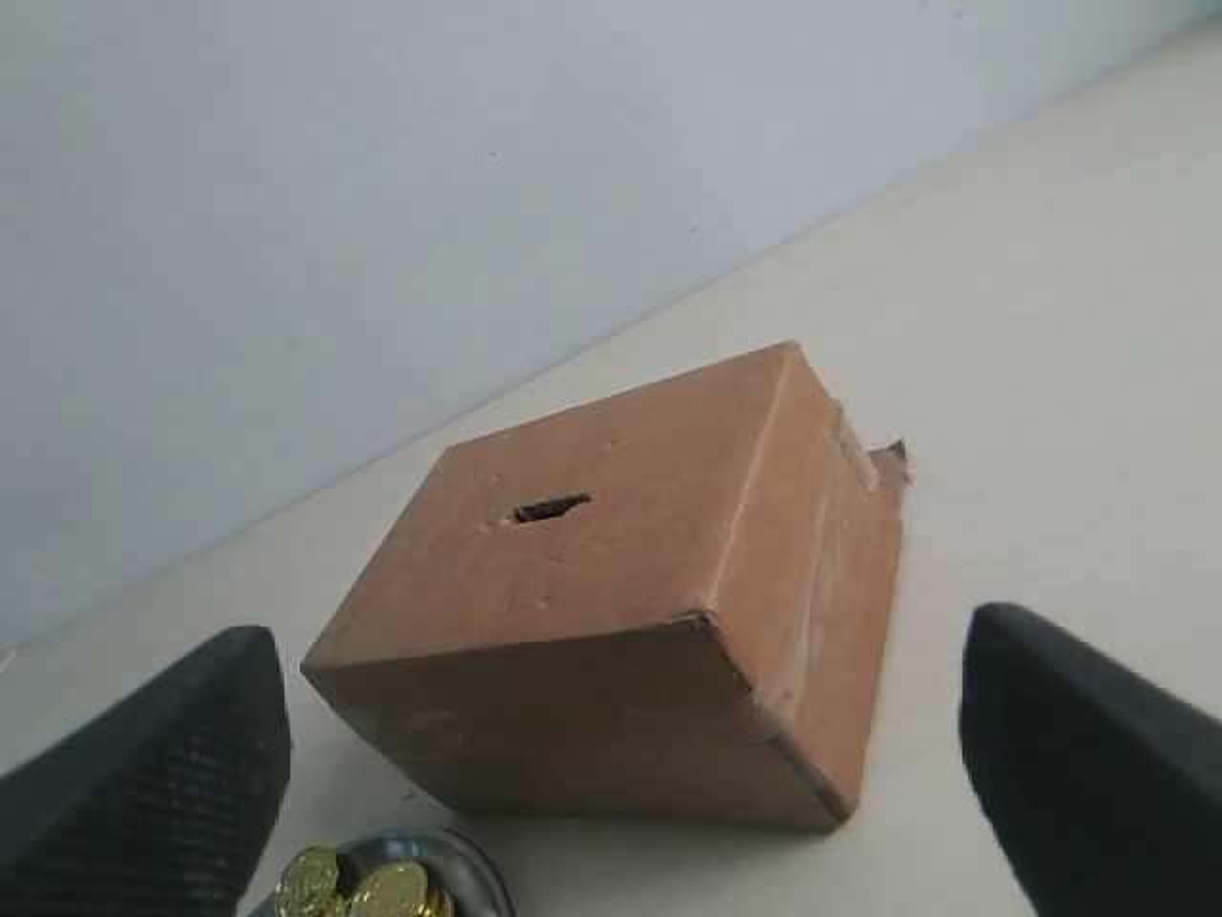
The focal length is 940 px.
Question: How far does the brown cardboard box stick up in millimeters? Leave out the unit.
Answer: 107

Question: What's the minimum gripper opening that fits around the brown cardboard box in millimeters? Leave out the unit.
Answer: 215

